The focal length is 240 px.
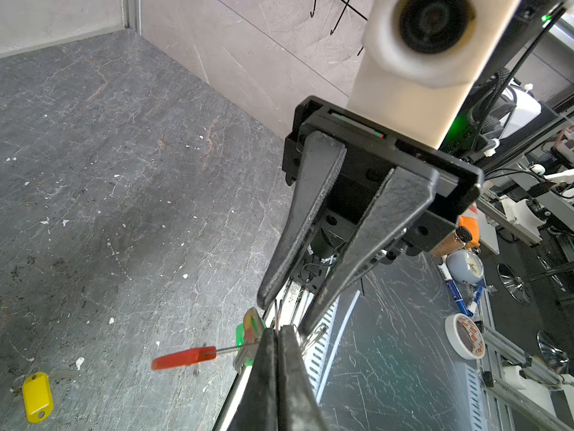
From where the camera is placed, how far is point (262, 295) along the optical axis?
0.321 feet

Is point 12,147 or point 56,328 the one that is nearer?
point 56,328

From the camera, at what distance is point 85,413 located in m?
0.293

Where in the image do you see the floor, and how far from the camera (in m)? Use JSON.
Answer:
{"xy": [84, 187], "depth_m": 0.409}

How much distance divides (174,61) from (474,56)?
814 mm

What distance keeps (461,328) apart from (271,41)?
32.41 inches

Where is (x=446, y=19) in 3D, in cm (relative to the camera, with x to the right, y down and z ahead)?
(4.3, -4.9, 6.4)

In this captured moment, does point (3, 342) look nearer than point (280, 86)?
Yes

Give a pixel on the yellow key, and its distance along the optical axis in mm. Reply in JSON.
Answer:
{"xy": [37, 397], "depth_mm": 278}

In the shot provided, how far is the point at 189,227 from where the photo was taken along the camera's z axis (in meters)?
0.458

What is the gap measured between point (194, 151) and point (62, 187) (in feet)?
0.818

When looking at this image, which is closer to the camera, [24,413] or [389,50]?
[389,50]

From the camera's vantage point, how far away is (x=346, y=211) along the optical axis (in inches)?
6.07

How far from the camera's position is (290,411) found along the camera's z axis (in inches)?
2.51

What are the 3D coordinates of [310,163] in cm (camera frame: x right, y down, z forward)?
(1.1, -2.3, 11.3)

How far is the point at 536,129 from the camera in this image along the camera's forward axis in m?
0.353

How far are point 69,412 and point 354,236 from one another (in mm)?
400

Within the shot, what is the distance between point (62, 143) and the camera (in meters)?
0.429

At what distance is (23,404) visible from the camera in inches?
10.77
